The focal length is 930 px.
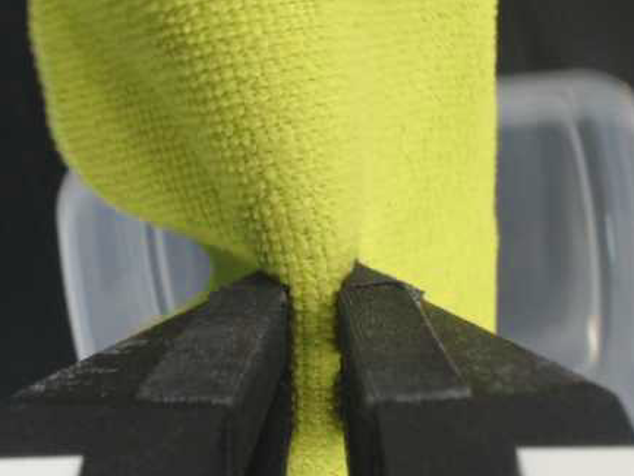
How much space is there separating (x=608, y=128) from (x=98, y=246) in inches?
7.84

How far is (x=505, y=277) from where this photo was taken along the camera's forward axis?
1.225 feet

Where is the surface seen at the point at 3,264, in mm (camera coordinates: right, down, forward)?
(-130, 11, 388)

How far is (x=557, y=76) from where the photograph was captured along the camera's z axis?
36.4 centimetres

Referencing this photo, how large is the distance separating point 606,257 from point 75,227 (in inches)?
7.99

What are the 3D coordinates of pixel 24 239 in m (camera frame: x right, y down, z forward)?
(-0.120, 0.001, 0.385)

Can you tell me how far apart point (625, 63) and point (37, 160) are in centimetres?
23.6

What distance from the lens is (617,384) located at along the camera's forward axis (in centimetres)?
37.3

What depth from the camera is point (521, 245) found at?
1.214 ft

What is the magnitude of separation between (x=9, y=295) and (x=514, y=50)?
9.01 inches

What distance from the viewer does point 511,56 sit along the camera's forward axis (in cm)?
36.4

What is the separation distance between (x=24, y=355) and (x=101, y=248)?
0.240ft

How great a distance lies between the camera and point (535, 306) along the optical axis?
0.37 metres

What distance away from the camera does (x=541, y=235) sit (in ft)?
1.21

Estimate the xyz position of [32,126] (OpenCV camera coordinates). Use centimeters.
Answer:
(-11.4, -4.5, 37.5)

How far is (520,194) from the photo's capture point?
0.37 metres

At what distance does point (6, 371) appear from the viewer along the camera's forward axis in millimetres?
397

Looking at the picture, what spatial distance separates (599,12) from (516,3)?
32mm
